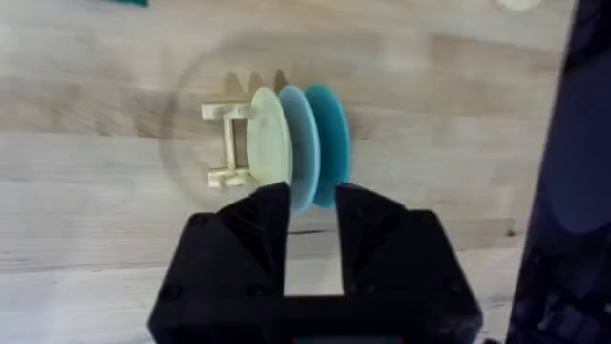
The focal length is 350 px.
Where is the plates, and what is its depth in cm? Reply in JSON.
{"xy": [297, 143], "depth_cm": 28.9}
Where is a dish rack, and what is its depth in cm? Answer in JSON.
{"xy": [229, 143], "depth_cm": 35.6}
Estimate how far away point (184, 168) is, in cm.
35.8
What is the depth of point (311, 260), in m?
0.419
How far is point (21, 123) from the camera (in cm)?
31.1
